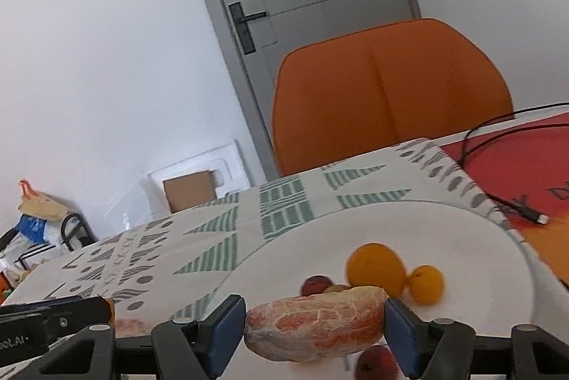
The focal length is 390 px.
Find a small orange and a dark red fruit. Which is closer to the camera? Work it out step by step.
Small orange: pixel (426, 281), depth ≈ 23.1 cm
Dark red fruit: pixel (309, 283), depth ≈ 26.4 cm
Compare the depths: 23.1 < 26.4
Closer to the camera: small orange
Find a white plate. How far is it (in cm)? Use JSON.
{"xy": [489, 283], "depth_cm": 21.1}
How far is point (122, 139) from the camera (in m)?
1.631
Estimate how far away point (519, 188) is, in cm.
34.3
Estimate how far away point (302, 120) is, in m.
0.695
